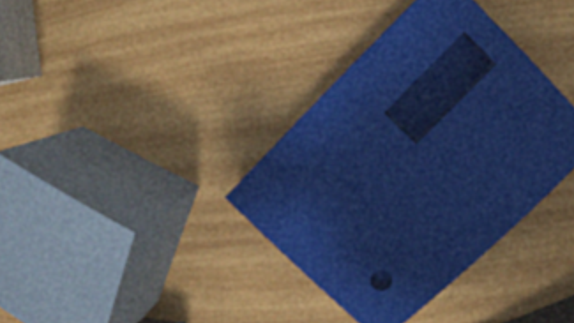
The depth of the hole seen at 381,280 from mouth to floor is 3 millimetres.
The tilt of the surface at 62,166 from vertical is 0 degrees.
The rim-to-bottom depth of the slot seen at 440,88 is 8 millimetres.
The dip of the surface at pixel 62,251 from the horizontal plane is 0 degrees.
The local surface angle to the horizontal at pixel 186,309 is 0 degrees.
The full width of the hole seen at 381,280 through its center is 5 millimetres.
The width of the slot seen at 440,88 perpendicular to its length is 10 millimetres.
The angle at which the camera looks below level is 73 degrees.
